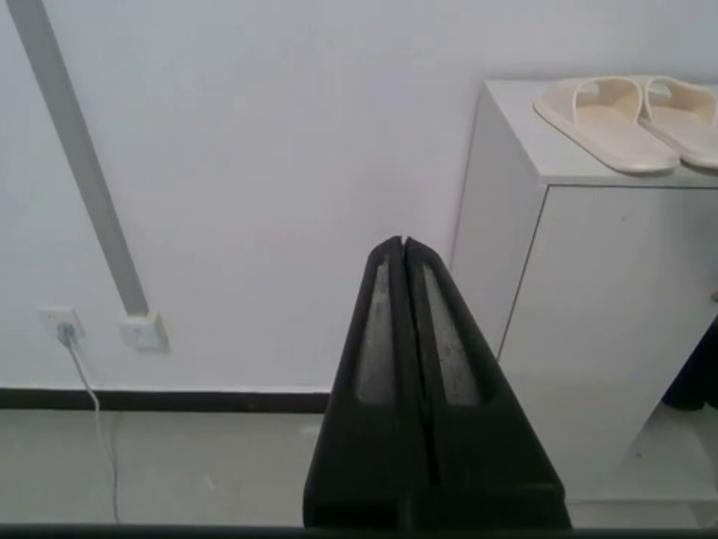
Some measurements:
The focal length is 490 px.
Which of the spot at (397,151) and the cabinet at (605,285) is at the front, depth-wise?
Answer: cabinet at (605,285)
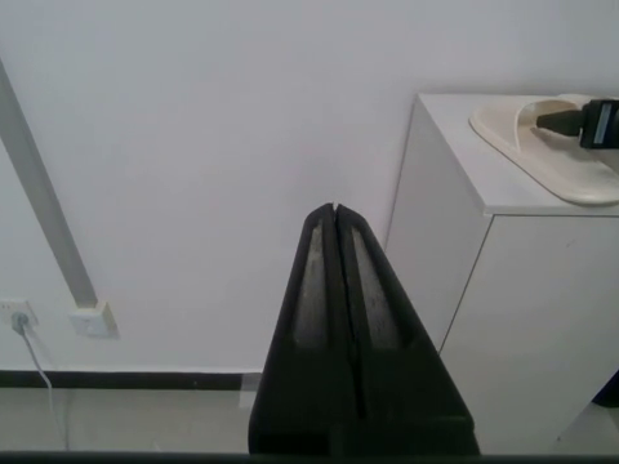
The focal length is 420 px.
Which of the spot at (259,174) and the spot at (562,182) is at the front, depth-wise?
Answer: spot at (562,182)
